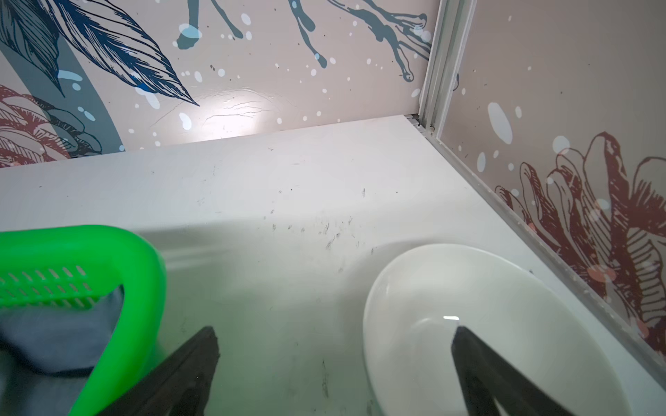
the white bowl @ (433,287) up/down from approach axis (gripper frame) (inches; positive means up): -1.9
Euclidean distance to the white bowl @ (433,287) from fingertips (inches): 4.6
